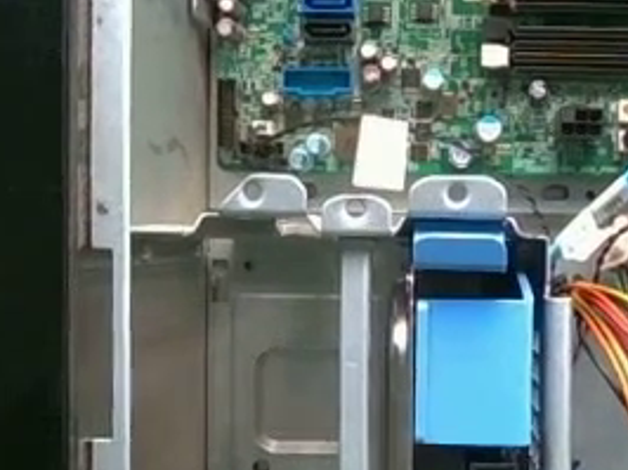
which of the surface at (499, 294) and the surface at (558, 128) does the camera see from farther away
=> surface at (558, 128)
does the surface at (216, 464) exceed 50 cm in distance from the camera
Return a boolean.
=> false
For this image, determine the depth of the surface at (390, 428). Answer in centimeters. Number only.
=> 17.5
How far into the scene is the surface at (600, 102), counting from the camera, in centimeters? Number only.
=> 29.9
